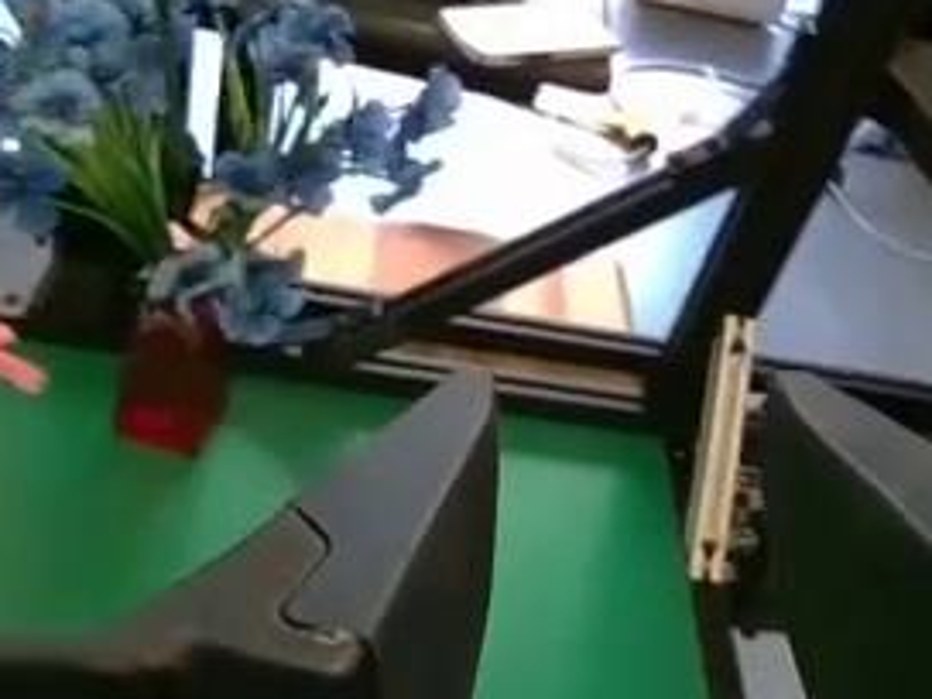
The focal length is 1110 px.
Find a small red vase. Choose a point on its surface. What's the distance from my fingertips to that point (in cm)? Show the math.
Where the fingertips would meet: pixel (634, 424), depth ~ 11.0 cm
Small red vase: pixel (173, 375), depth ~ 60.4 cm
Forward = object depth - fingertip depth = 60.4 - 11.0 = 49.4 cm
Right of the fingertips ~ -20.5 cm
Down from the fingertips ~ 6.0 cm
Total distance = sqrt(forward**2 + right**2 + down**2) = sqrt(49.4**2 + (-20.5)**2 + 6.0**2) = 53.8 cm
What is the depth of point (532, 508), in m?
0.65
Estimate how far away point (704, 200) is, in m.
0.62
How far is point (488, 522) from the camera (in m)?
0.10
